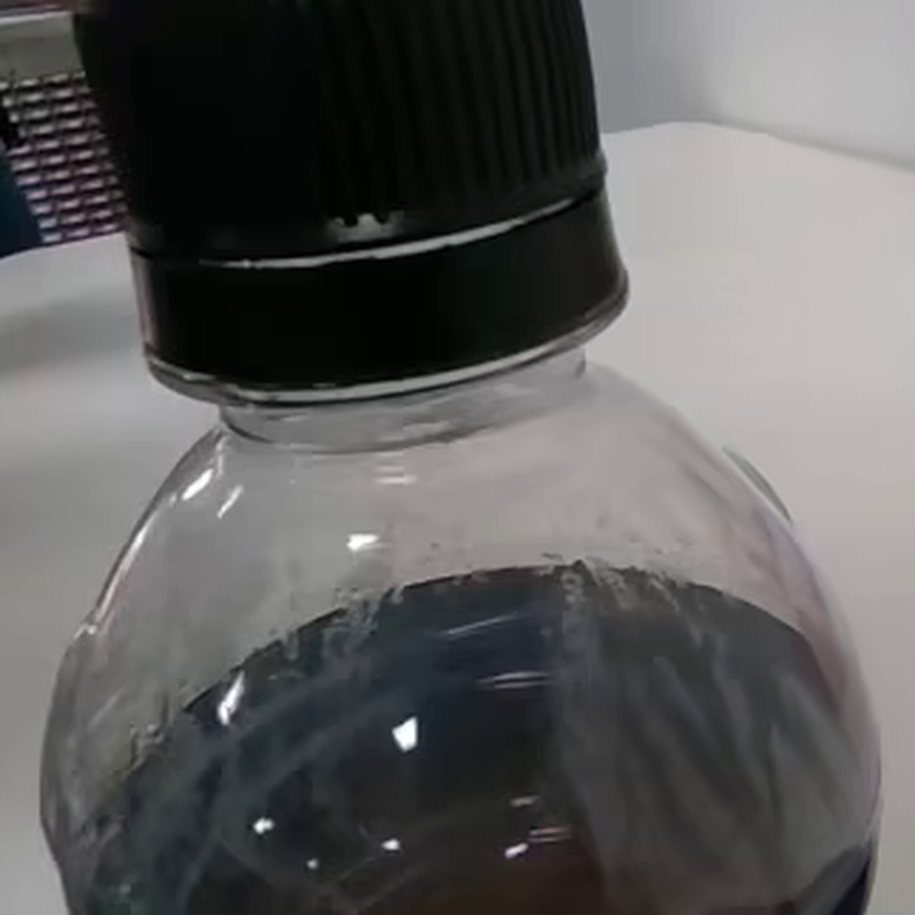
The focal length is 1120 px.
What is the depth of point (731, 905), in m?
0.08
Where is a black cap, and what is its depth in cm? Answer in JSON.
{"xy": [390, 154], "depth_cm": 6.8}
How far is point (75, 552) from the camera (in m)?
0.41
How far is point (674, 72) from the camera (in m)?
1.02
